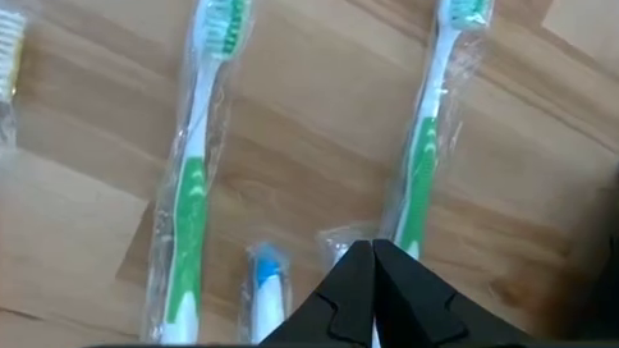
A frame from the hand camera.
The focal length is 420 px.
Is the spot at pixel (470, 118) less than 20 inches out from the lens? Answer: yes
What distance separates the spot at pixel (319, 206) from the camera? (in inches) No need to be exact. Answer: I'd say 7 inches.
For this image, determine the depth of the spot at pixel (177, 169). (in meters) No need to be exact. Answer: Maybe 0.16 meters.
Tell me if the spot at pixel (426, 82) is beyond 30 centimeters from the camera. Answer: no
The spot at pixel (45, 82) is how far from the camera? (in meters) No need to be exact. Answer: Roughly 0.15 meters from the viewpoint.
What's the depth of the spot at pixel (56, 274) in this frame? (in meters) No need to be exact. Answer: About 0.15 meters.
